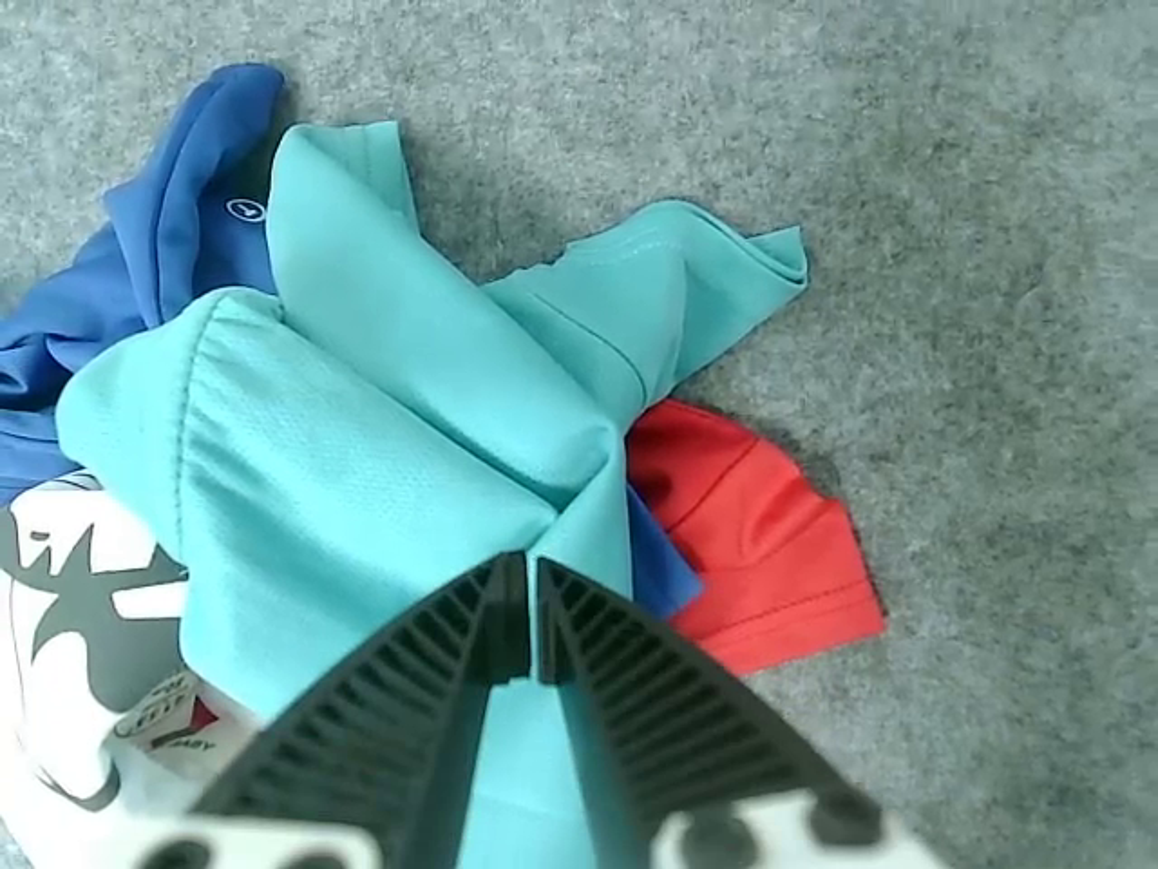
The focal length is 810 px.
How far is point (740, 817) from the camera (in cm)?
7.6
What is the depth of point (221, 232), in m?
0.25
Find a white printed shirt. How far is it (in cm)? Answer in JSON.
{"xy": [82, 636], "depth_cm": 18.2}
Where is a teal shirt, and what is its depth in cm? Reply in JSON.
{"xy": [360, 435], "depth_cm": 16.9}
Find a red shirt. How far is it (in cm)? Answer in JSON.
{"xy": [760, 551], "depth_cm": 25.0}
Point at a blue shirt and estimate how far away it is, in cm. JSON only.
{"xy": [163, 236], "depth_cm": 23.5}
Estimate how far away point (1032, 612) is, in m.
0.26
